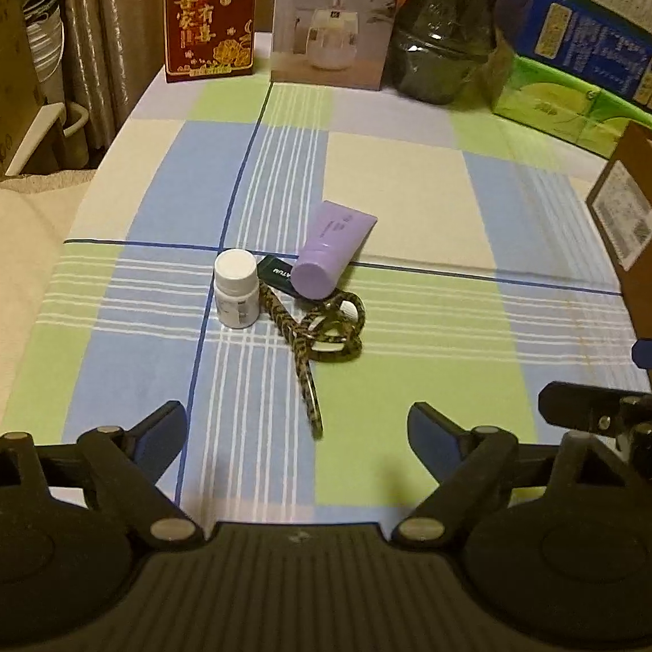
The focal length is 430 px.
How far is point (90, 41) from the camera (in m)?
1.112
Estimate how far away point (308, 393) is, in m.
0.235
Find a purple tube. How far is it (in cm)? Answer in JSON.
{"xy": [332, 250], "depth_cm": 26.1}
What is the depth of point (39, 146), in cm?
93.6
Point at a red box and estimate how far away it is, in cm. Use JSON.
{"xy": [210, 17], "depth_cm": 37.4}
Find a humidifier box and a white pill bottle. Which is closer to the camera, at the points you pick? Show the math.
Humidifier box: at (335, 21), depth ≈ 38.7 cm
White pill bottle: at (237, 296), depth ≈ 24.2 cm
Compare the depths: 24.2 < 38.7
Answer: white pill bottle
